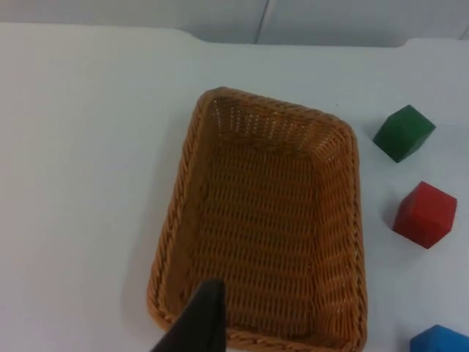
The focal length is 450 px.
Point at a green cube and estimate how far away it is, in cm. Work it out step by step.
Pixel: (404, 133)
Endpoints: (386, 153), (420, 113)
Size in pixels = √((420 - 386)² + (153 - 113)²) = 52 px
Actual size ≈ 6.9 cm
Depth = focal length · actual size / size in pixels = 450 · 6.9 / 52 = 59.7 cm
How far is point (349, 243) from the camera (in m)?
0.455
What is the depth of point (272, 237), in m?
0.497
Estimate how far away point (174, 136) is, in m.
0.562
